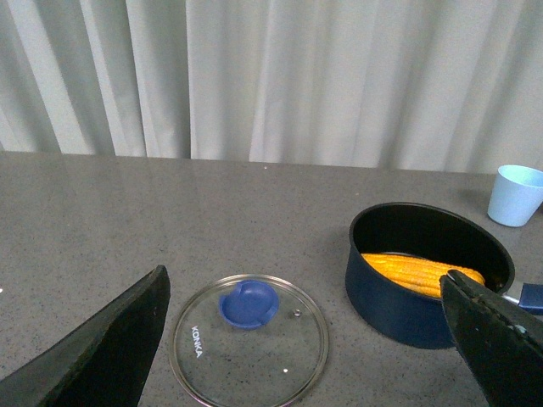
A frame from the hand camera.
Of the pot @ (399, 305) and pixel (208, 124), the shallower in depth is the pot @ (399, 305).
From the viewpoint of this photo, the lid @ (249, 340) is 14 inches away.
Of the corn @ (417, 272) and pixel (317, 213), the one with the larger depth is pixel (317, 213).
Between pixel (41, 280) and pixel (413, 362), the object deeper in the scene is pixel (41, 280).
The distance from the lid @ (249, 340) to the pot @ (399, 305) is 6 inches.
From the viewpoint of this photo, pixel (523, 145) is 27 inches away.
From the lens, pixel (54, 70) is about 26 inches away.
